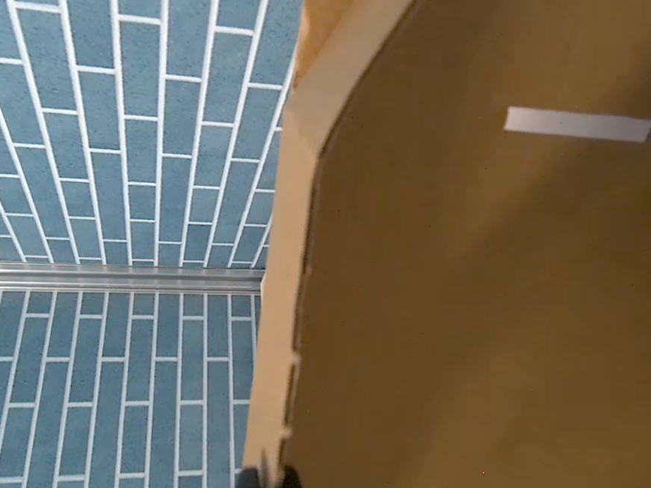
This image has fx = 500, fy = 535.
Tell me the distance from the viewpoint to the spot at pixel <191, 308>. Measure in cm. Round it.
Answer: Roughly 85 cm
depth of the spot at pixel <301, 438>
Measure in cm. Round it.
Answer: Roughly 14 cm
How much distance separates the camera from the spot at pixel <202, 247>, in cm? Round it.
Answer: Roughly 79 cm
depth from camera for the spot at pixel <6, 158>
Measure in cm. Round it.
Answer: Roughly 54 cm
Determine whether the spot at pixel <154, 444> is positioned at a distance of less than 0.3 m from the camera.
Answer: Nope
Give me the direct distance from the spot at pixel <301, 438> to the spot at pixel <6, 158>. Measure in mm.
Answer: Roughly 559 mm
